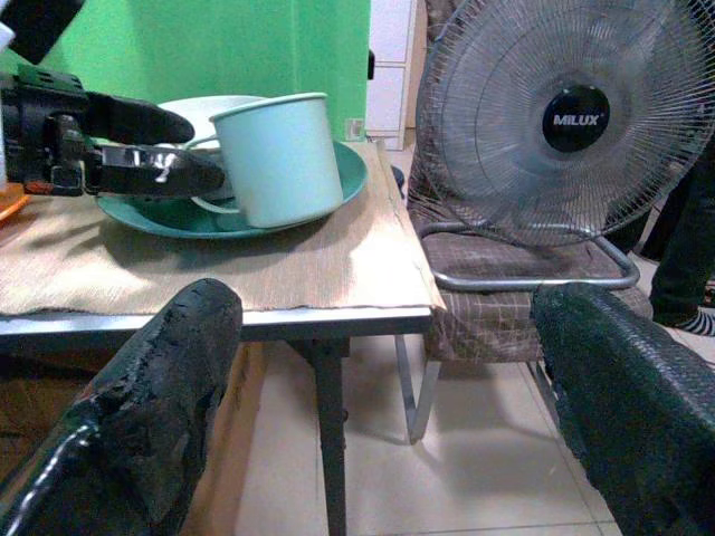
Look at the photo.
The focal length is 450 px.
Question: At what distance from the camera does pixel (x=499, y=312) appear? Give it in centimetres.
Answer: 74.7 centimetres or so.

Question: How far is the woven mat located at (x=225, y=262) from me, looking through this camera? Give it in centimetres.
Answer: About 33.1 centimetres from the camera.

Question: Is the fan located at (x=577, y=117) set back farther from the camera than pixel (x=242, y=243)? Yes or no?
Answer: Yes.

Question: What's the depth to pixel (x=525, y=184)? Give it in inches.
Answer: Looks like 27.6 inches.

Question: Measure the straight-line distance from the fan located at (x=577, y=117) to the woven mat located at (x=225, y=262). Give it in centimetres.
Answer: It comes to 54.3 centimetres.

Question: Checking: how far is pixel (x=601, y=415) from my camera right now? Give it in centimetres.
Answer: Looks like 7.6 centimetres.

